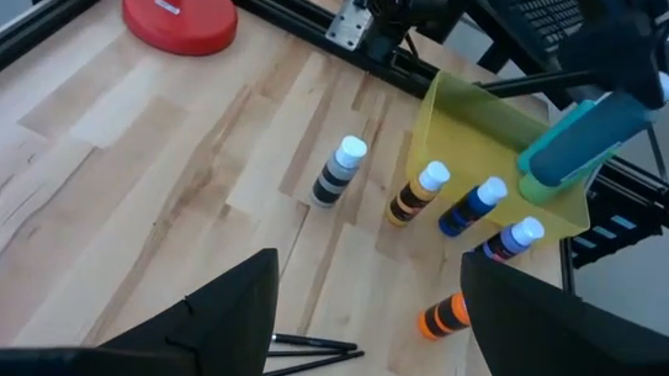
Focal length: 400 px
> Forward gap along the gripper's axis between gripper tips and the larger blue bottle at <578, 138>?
34.4 cm in the pointing direction.
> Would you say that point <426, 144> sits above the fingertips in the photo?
Yes.
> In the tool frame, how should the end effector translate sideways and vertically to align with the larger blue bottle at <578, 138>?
The gripper should go 26.1 cm to the right and 3.4 cm down.
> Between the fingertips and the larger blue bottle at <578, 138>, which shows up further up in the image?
The larger blue bottle at <578, 138> is further up in the image.
